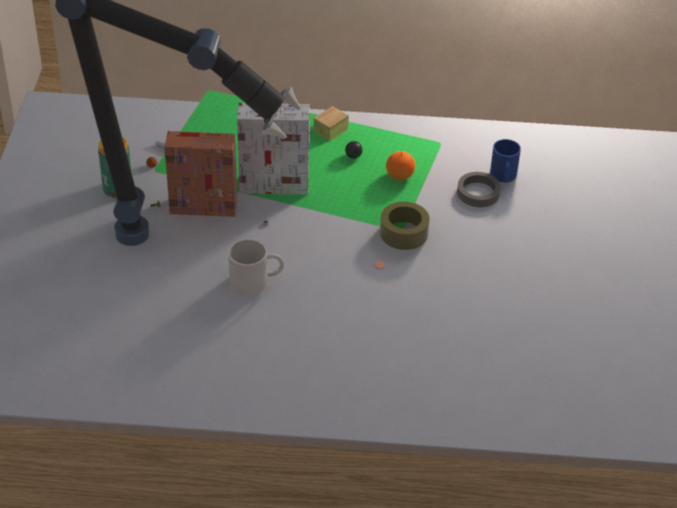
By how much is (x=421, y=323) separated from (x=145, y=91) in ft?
4.365

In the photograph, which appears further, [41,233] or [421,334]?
[41,233]

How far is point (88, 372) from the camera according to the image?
2.831 m

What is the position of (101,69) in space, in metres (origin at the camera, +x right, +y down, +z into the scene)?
(-0.481, -0.375, 2.806)

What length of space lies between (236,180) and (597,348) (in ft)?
2.957

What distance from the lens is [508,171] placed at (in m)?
3.230

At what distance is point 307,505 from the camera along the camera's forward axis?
3.381 metres

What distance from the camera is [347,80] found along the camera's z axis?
3821 mm

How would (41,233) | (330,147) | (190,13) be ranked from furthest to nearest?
(190,13) > (330,147) > (41,233)

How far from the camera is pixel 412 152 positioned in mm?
3367

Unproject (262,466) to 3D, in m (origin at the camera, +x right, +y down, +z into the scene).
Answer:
(-0.189, 0.530, 3.464)

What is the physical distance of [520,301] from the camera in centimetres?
300.6

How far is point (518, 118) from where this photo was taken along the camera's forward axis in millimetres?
3866

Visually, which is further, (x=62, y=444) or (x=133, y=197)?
(x=62, y=444)

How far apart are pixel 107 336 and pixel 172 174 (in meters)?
0.418

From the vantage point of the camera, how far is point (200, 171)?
3.093 metres

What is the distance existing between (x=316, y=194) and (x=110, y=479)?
2.897 ft
